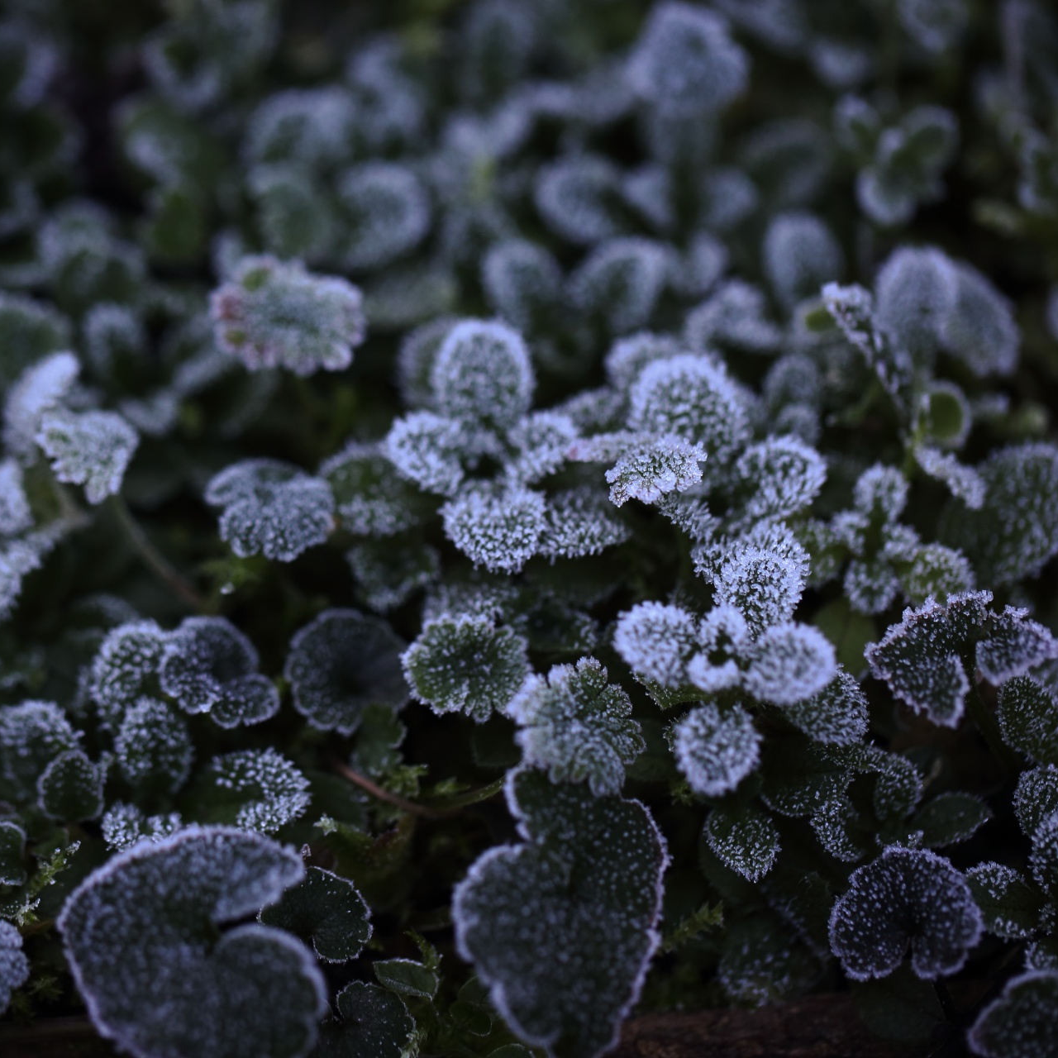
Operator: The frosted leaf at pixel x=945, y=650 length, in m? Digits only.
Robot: 0.019
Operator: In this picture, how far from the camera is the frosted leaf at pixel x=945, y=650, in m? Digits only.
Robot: 0.160
